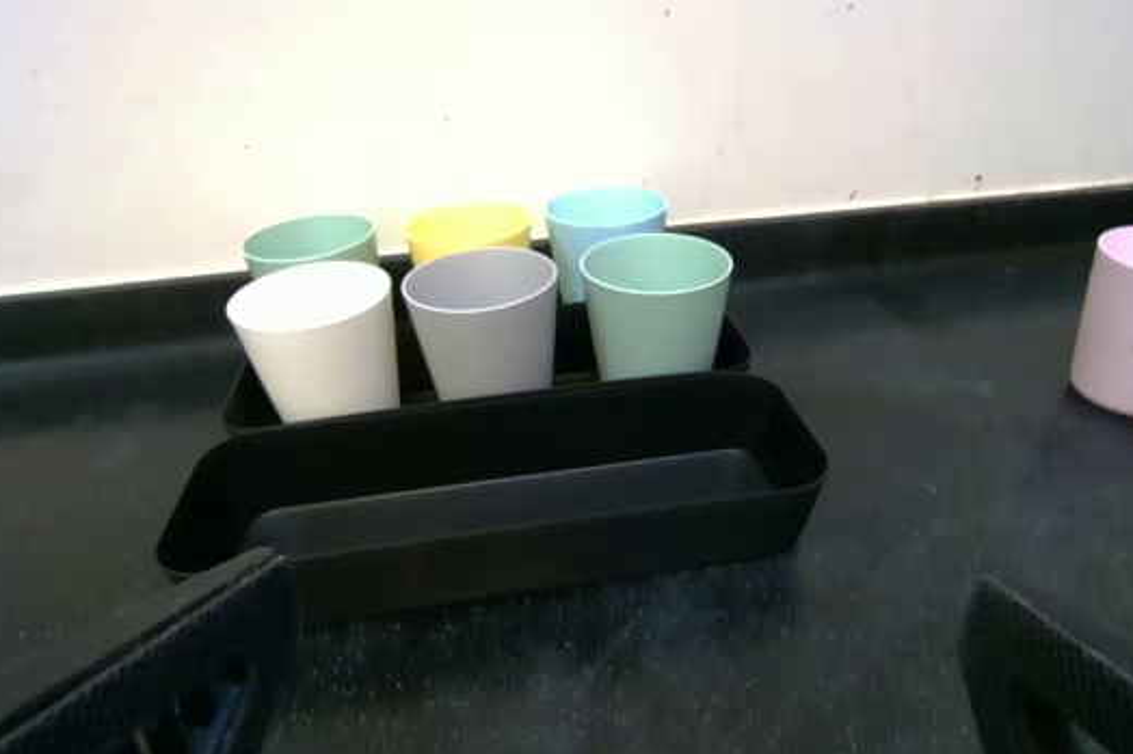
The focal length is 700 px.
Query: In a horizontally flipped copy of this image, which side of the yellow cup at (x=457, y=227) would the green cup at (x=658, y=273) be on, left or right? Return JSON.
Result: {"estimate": "left"}
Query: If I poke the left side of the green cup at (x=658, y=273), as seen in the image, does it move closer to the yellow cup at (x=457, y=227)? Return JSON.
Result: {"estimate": "no"}
